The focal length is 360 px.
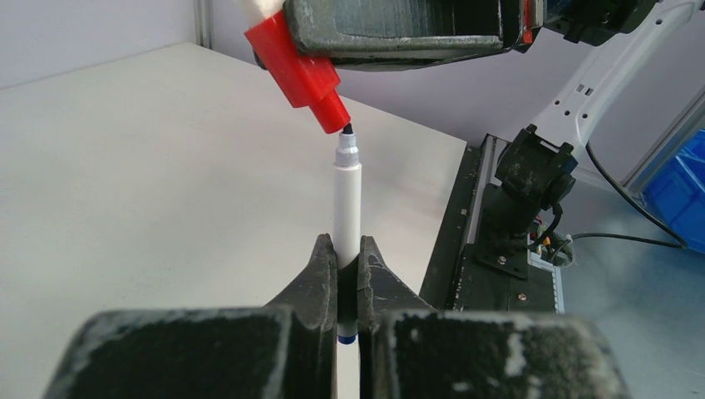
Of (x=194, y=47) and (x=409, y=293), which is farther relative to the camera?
(x=194, y=47)

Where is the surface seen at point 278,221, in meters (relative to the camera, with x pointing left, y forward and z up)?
(0.096, 0.456, -0.026)

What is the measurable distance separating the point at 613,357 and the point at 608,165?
0.46 meters

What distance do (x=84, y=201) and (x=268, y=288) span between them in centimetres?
24.5

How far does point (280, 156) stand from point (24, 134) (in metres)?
0.34

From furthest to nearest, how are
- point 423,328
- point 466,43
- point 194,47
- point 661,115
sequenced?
point 194,47 > point 661,115 > point 466,43 > point 423,328

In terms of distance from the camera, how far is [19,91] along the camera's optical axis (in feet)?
1.81

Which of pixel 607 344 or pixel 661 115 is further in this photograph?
pixel 661 115

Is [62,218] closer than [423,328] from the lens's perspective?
No

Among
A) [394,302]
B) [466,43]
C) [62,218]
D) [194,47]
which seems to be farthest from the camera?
[194,47]

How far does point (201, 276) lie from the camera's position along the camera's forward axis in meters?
0.37

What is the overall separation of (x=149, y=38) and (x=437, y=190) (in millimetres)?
691

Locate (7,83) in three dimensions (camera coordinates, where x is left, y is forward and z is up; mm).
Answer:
(541, 553, 183)

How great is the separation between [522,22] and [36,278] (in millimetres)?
435

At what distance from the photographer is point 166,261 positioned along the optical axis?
37.5 centimetres

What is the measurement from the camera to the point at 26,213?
0.38 meters

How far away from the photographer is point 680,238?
22.52 inches

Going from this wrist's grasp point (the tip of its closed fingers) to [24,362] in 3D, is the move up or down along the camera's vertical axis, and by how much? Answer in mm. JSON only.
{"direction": "down", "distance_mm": 108}

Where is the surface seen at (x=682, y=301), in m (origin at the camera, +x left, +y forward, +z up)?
(-0.456, 0.492, -0.139)

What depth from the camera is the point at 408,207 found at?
21.03 inches

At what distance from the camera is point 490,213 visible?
0.51 metres

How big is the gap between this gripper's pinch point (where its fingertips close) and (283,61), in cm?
8.1

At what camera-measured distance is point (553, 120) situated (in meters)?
0.43

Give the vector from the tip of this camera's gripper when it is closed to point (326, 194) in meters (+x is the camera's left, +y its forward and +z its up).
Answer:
(0.039, 0.367, 0.028)

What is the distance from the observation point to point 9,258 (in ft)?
1.12

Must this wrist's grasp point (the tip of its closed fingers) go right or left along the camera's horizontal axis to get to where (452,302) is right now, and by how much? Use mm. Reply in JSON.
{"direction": "right", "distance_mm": 113}

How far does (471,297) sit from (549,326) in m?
0.41
